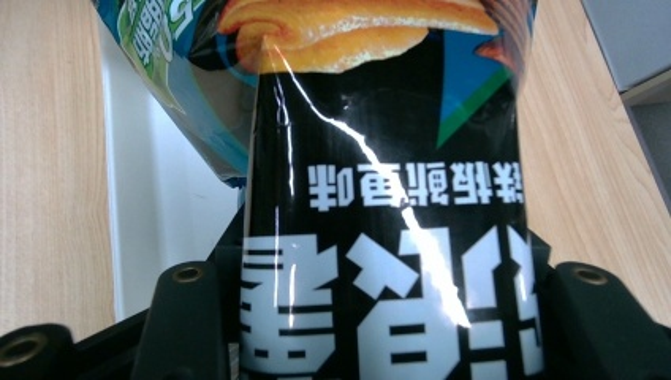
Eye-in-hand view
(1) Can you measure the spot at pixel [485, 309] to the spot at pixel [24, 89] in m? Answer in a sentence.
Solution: That's roughly 0.28 metres.
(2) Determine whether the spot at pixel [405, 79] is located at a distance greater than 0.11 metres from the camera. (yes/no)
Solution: No
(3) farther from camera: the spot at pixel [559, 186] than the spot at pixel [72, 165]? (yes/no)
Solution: Yes
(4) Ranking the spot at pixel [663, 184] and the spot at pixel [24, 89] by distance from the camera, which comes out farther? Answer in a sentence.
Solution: It's the spot at pixel [663, 184].
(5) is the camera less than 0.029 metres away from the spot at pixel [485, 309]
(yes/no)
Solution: No
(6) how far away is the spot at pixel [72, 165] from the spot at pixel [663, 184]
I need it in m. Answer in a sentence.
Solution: I get 1.65 metres.
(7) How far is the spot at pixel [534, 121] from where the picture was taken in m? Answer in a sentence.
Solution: I'd estimate 0.32 metres.
